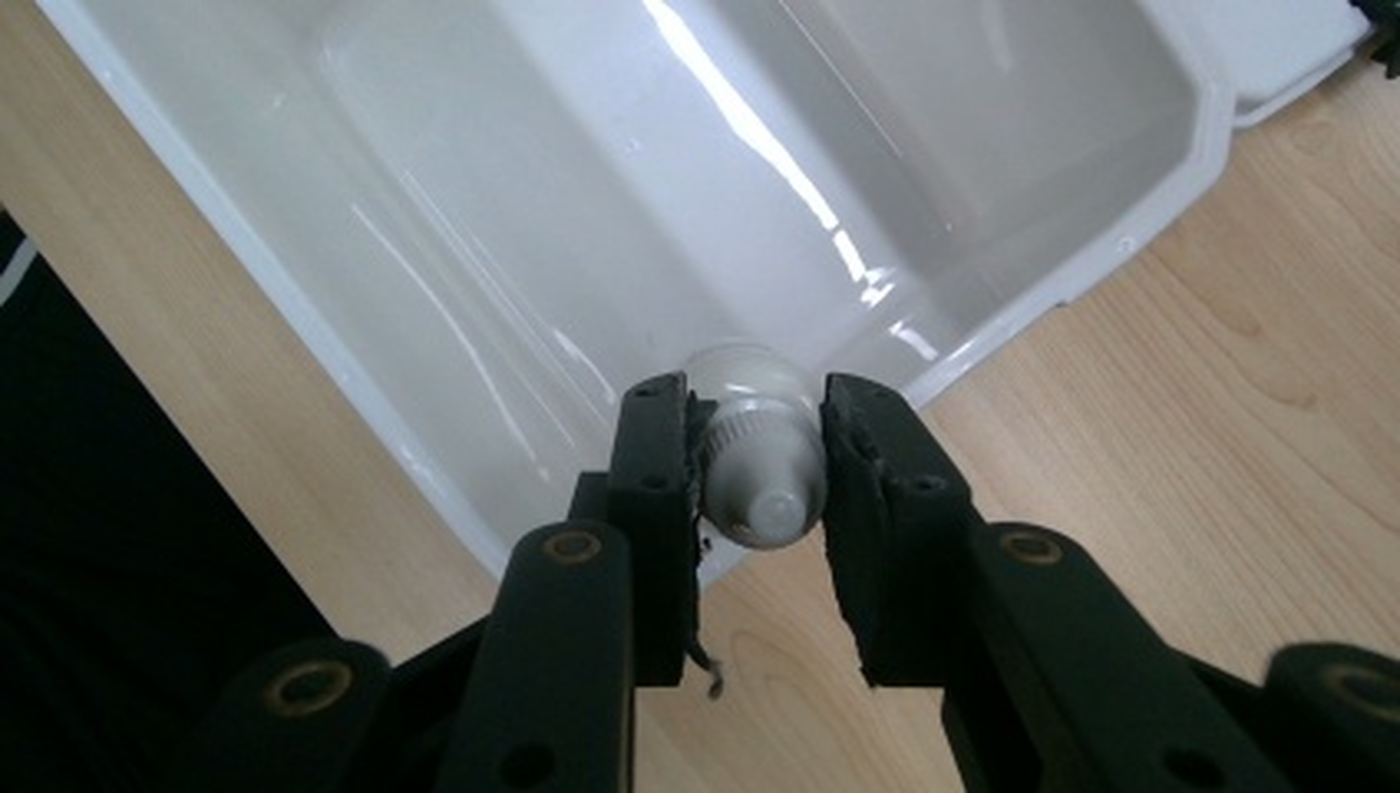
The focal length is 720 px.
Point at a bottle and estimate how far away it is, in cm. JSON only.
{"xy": [754, 480], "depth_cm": 9.3}
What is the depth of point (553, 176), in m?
0.269
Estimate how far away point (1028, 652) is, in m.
0.057
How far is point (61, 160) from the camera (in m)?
0.279
